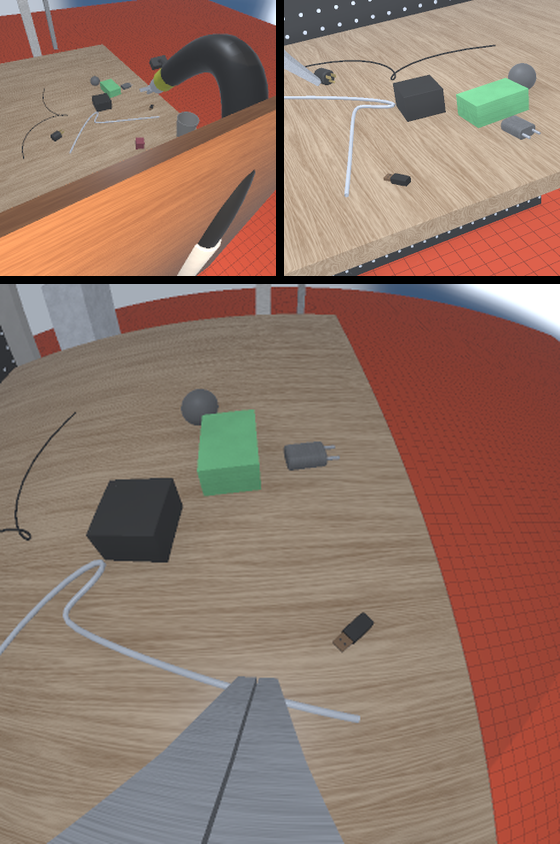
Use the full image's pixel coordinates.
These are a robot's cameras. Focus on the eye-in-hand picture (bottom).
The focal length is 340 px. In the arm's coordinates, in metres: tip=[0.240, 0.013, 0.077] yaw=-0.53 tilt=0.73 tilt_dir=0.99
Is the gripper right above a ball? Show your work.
Ball: at (198, 406)
Going straight down, the gripper lands at: (275, 716)
Offset right in the image: about -0.117 m
Offset up in the image: about 0.330 m
Image right, in the arm's axes = (cos(yaw), sin(yaw)) = (cos(-0.53), sin(-0.53)) = (0.863, -0.506)
Image up, in the arm's axes = (-sin(yaw), cos(yaw)) = (0.506, 0.863)
Move = offset right * image right + offset up * image up = -0.117 * (0.863, -0.506) + 0.330 * (0.506, 0.863) = (0.066, 0.344) m
New position = tip + move = (0.240, 0.013) + (0.066, 0.344) = (0.306, 0.357) m
Length of the move = sqrt(0.066^2 + 0.344^2) = 0.350 m
Lined up (within 0.02 m)? 0.350 >= 0.02, so no
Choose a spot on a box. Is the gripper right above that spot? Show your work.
Box: at (136, 521)
Going straight down, the gripper lands at: (275, 716)
Offset right in the image: about -0.131 m
Offset up in the image: about 0.147 m
Image right, in the arm's axes = (cos(yaw), sin(yaw)) = (cos(-0.53), sin(-0.53)) = (0.863, -0.506)
Image up, in the arm's axes = (-sin(yaw), cos(yaw)) = (0.506, 0.863)
Move = offset right * image right + offset up * image up = -0.131 * (0.863, -0.506) + 0.147 * (0.506, 0.863) = (-0.039, 0.193) m
New position = tip + move = (0.240, 0.013) + (-0.039, 0.193) = (0.201, 0.206) m
Length of the move = sqrt((-0.039)^2 + 0.193^2) = 0.197 m
Lined up (within 0.02 m)? 0.197 >= 0.02, so no
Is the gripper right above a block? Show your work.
Block: at (227, 454)
Going straight down, the gripper lands at: (275, 716)
Offset right in the image: about -0.063 m
Offset up in the image: about 0.240 m
Image right, in the arm's axes = (cos(yaw), sin(yaw)) = (cos(-0.53), sin(-0.53)) = (0.863, -0.506)
Image up, in the arm's axes = (-sin(yaw), cos(yaw)) = (0.506, 0.863)
Move = offset right * image right + offset up * image up = -0.063 * (0.863, -0.506) + 0.240 * (0.506, 0.863) = (0.067, 0.239) m
New position = tip + move = (0.240, 0.013) + (0.067, 0.239) = (0.307, 0.252) m
Length of the move = sqrt(0.067^2 + 0.239^2) = 0.248 m
Lined up (within 0.02 m)? 0.248 >= 0.02, so no
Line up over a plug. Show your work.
Plug: at (353, 632)
Going straight down, the gripper lands at: (275, 716)
Offset right in the image: about 0.060 m
Offset up in the image: about 0.068 m
Image right, in the arm's axes = (cos(yaw), sin(yaw)) = (cos(-0.53), sin(-0.53)) = (0.863, -0.506)
Image up, in the arm's axes = (-sin(yaw), cos(yaw)) = (0.506, 0.863)
Move = offset right * image right + offset up * image up = 0.060 * (0.863, -0.506) + 0.068 * (0.506, 0.863) = (0.086, 0.028) m
New position = tip + move = (0.240, 0.013) + (0.086, 0.028) = (0.326, 0.041) m
Length of the move = sqrt(0.086^2 + 0.028^2) = 0.090 m
Lined up already (within 0.02 m)? 0.090 >= 0.02, so no
